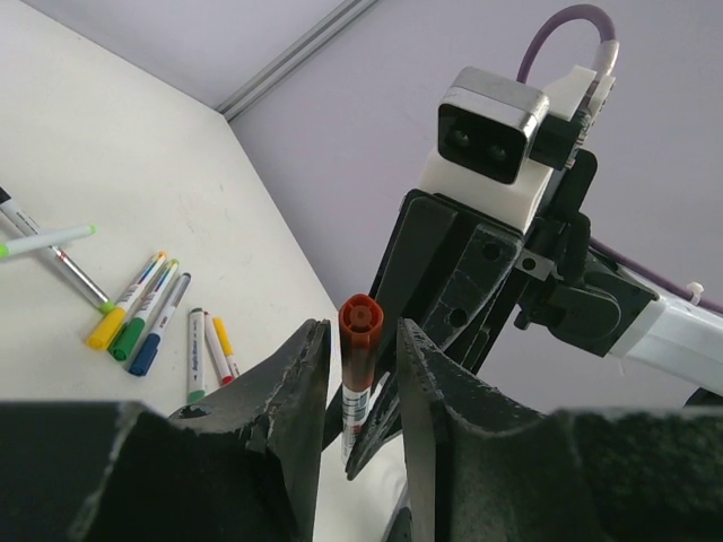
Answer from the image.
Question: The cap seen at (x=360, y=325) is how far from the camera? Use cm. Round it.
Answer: ~12 cm

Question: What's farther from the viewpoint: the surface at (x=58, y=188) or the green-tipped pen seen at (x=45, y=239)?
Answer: The surface at (x=58, y=188)

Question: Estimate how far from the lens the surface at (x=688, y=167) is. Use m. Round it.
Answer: ~0.64 m

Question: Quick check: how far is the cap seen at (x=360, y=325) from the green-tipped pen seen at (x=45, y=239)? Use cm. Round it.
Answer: ~28 cm

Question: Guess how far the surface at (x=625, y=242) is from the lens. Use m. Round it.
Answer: ~0.66 m

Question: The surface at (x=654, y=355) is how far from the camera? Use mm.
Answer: ~315 mm

